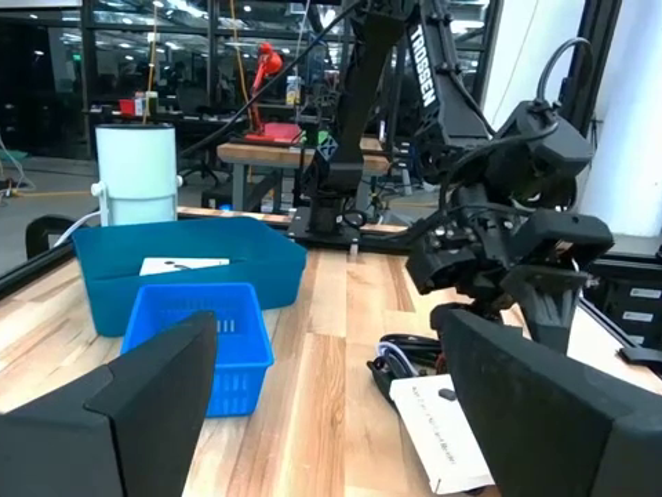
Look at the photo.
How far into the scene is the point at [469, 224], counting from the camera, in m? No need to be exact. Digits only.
0.41

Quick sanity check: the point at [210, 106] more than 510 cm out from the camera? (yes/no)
no

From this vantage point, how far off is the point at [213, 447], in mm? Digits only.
318

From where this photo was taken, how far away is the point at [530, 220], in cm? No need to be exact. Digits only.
34

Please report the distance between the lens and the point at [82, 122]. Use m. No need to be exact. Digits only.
4.37

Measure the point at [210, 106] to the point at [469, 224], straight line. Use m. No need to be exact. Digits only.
3.70

